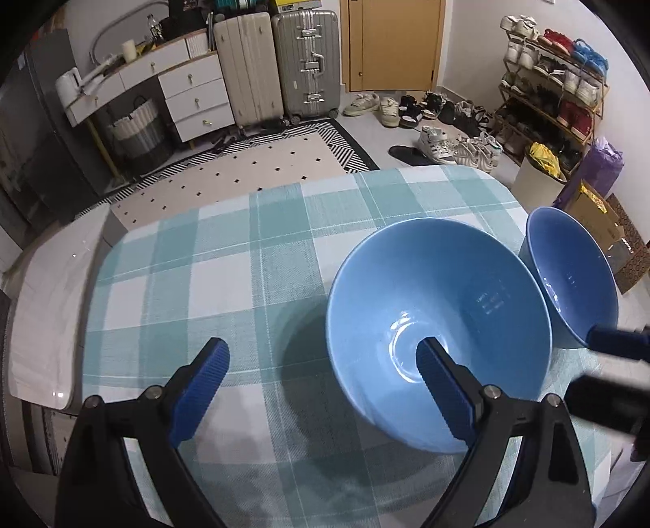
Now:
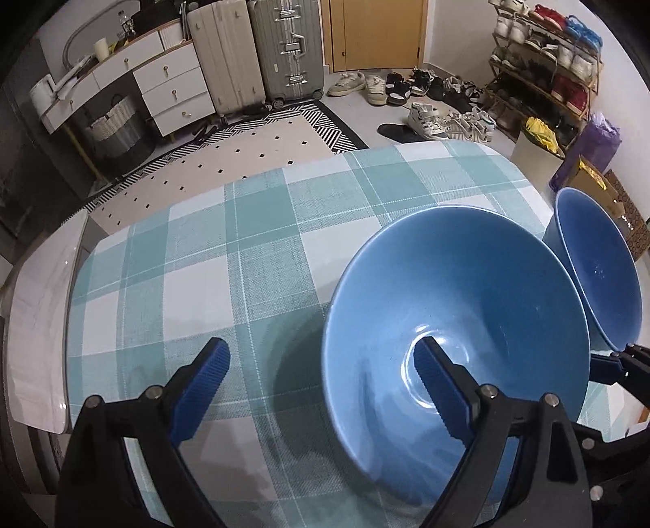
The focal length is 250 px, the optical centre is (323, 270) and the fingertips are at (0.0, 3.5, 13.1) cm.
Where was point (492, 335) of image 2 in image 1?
[468, 328]
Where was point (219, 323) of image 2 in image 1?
[239, 305]
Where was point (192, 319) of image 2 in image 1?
[215, 301]
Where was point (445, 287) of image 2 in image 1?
[429, 285]
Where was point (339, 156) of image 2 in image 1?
[349, 176]
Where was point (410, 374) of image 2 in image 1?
[397, 354]
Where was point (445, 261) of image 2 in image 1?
[430, 264]
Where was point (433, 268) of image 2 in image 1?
[418, 268]
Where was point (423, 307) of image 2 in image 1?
[410, 301]
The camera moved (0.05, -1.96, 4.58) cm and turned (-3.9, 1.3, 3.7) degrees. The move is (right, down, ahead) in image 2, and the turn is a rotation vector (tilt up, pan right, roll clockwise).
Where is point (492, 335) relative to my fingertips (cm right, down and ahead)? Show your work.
Match in image 1: (468, 328)
Lens distortion: too large to triangulate
Depth ≈ 15.6 cm
Right of the camera ≈ 13.1 cm
Down from the camera ≈ 5.1 cm
From the fingertips = (right, down, depth) - fingertips = (13.1, 5.1, 15.6) - (0.0, 3.5, 13.1) = (13.1, 1.6, 2.5) cm
Between the fingers? no
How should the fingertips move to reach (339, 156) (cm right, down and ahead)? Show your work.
Match in image 1: (349, 176)
Lens distortion: small
With the camera's turn undone = (349, 176) rotated by (3.9, -1.3, -3.7) degrees = (337, 155)
Parallax in x = 337 - 339 = -2 px, too small to triangulate
Depth ≈ 28.0 cm
Right of the camera ≈ 1.9 cm
Down from the camera ≈ -13.7 cm
From the fingertips = (right, down, depth) - fingertips = (1.9, -13.7, 28.0) - (0.0, 3.5, 13.1) = (1.9, -17.2, 14.9) cm
Between the fingers? no
